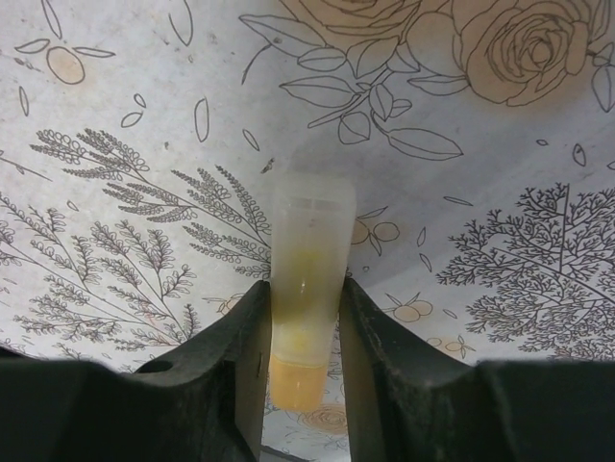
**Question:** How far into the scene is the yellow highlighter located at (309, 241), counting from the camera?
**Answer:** Approximately 12.4 cm.

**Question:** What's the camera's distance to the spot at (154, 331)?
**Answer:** The spot at (154, 331) sits about 18.2 cm away.

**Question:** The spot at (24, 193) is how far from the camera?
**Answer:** It's roughly 13.2 cm from the lens.

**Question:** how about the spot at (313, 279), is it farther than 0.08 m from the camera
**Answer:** Yep.

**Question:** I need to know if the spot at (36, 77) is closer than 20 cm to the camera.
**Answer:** Yep.

